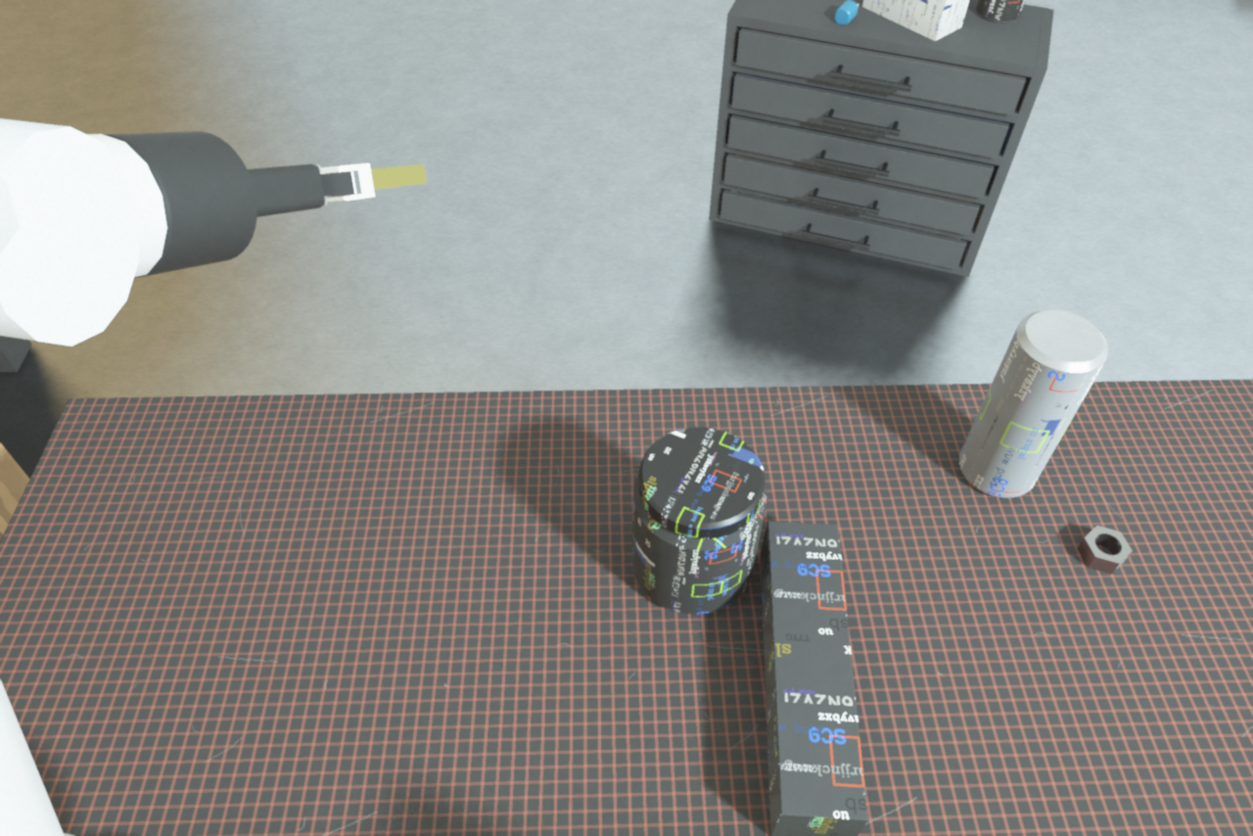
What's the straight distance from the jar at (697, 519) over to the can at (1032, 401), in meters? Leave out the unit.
0.227
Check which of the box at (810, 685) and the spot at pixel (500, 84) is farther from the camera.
spot at pixel (500, 84)
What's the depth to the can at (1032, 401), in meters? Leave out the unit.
0.570
